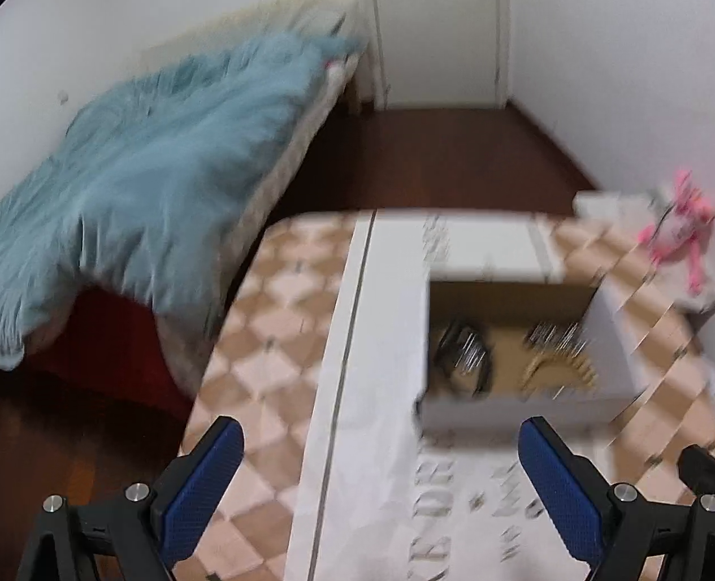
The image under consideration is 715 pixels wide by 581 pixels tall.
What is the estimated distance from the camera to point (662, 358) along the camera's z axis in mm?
264

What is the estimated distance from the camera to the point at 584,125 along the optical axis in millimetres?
1145

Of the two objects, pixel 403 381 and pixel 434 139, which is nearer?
pixel 403 381

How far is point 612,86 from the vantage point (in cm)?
85.2

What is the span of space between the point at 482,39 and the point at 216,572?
2593 millimetres

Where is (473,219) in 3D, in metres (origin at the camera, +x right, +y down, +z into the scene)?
(0.161, -0.102, 0.458)

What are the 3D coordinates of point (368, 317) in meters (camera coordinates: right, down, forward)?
(0.011, 0.029, 0.362)

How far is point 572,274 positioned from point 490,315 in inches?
5.75

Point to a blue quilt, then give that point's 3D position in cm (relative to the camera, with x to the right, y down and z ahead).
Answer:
(139, 173), at (-30.1, -16.7, 39.1)

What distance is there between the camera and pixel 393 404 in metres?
0.290

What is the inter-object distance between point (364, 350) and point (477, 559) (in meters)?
0.218

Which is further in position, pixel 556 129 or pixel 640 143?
pixel 556 129

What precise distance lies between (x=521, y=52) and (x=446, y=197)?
4.296ft

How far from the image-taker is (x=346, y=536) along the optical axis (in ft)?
0.706

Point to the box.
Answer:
[523,416]

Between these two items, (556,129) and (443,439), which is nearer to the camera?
(443,439)

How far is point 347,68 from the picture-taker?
59.53 inches

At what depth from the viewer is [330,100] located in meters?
1.171

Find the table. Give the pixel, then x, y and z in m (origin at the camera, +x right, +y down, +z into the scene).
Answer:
[263, 331], at (-0.103, 0.044, 0.368)

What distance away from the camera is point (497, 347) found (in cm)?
31.2
